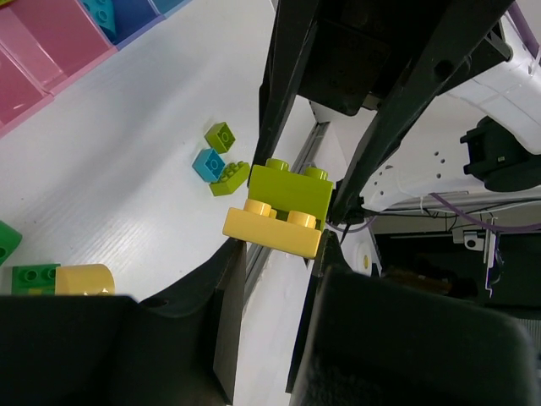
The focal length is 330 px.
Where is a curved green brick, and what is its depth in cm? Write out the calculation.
Location: (235, 173)
Endpoints: (214, 195), (246, 162)
Span in pixels = √((246 − 214)² + (195 − 162)²) = 46 px
Physical span ≈ 6.8 cm
Depth = focal length × physical span ÷ span in pixels = 330 × 6.8 ÷ 46 = 48.8 cm
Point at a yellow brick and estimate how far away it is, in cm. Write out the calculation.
Location: (264, 230)
Endpoints: (228, 214), (319, 239)
Span in pixels = √((319 − 228)² + (239 − 214)²) = 94 px
Physical span ≈ 3.1 cm
Depth = focal length × physical span ÷ span in pixels = 330 × 3.1 ÷ 94 = 10.9 cm
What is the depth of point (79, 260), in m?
0.298
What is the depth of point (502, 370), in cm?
3.2
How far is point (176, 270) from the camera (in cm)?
39.4
